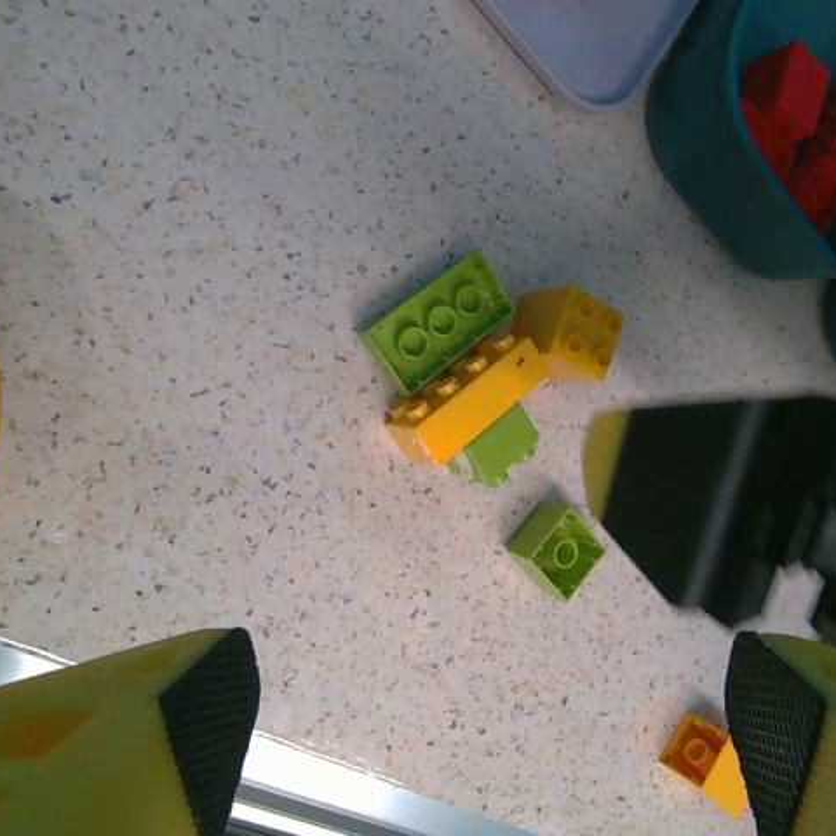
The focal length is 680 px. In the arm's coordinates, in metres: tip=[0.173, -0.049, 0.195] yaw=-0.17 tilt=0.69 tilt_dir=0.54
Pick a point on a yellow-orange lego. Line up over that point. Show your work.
Yellow-orange lego: pixel (434, 422)
Where the gripper would land: (231, 488)
Offset right in the image ≈ 0.070 m
Offset up in the image ≈ 0.024 m
Image right, in the arm's axes = (cos(yaw), sin(yaw)) = (cos(-0.17), sin(-0.17)) = (0.986, -0.169)
Image up, in the arm's axes = (-sin(yaw), cos(yaw)) = (0.169, 0.986)
Move = offset right × image right + offset up × image up = 0.070 × (0.986, -0.169) + 0.024 × (0.169, 0.986) = (0.073, 0.012) m
Target = tip + move = (0.173, -0.049) + (0.073, 0.012) = (0.246, -0.037) m
Length of the move = √(0.073² + 0.012²) = 0.074 m
Lined up to begin with (within 0.02 m)? 0.074 ≥ 0.02, so no
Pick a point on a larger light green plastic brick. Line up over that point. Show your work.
Larger light green plastic brick: pixel (434, 330)
Where the gripper would land: (231, 488)
Offset right in the image ≈ 0.080 m
Offset up in the image ≈ 0.061 m
Image right, in the arm's axes = (cos(yaw), sin(yaw)) = (cos(-0.17), sin(-0.17)) = (0.986, -0.169)
Image up, in the arm's axes = (-sin(yaw), cos(yaw)) = (0.169, 0.986)
Move = offset right × image right + offset up × image up = 0.080 × (0.986, -0.169) + 0.061 × (0.169, 0.986) = (0.089, 0.047) m
Target = tip + move = (0.173, -0.049) + (0.089, 0.047) = (0.262, -0.002) m
Length of the move = √(0.089² + 0.047²) = 0.101 m
Lined up to begin with (within 0.02 m)? 0.101 ≥ 0.02, so no
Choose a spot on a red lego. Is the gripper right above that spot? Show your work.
Red lego: pixel (786, 79)
Where the gripper would land: (231, 488)
Offset right in the image ≈ 0.269 m
Offset up in the image ≈ 0.197 m
Image right, in the arm's axes = (cos(yaw), sin(yaw)) = (cos(-0.17), sin(-0.17)) = (0.986, -0.169)
Image up, in the arm's axes = (-sin(yaw), cos(yaw)) = (0.169, 0.986)
Move = offset right × image right + offset up × image up = 0.269 × (0.986, -0.169) + 0.197 × (0.169, 0.986) = (0.299, 0.149) m
Target = tip + move = (0.173, -0.049) + (0.299, 0.149) = (0.472, 0.100) m
Length of the move = √(0.299² + 0.149²) = 0.334 m
Lined up (within 0.02 m)? 0.334 ≥ 0.02, so no
